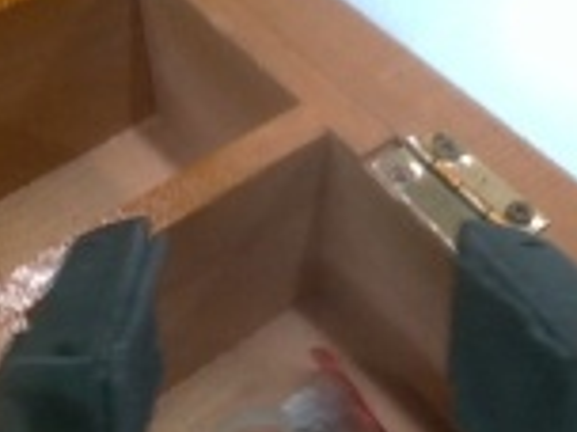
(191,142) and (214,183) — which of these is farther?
(191,142)

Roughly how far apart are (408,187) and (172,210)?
3.6cm

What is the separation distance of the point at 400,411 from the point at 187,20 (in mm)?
84

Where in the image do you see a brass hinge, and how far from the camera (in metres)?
[461,187], 0.128 metres

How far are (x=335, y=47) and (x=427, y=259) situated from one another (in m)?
0.044

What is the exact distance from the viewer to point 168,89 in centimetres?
18.1

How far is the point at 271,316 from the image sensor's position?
0.539ft

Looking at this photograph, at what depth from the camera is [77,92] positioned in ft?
0.591

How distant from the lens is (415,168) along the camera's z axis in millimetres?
130

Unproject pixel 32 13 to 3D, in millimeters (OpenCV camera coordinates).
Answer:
(-50, -40, 159)

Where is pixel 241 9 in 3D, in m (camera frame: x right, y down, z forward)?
(-0.009, -0.038, 0.153)

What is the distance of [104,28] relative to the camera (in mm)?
173

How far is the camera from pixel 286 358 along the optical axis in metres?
0.162

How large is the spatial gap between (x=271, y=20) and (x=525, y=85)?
0.276 ft

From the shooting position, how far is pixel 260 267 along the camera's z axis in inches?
5.82

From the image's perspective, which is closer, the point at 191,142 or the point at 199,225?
the point at 199,225

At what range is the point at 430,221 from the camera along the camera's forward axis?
12.4cm

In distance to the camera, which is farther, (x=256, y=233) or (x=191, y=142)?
(x=191, y=142)
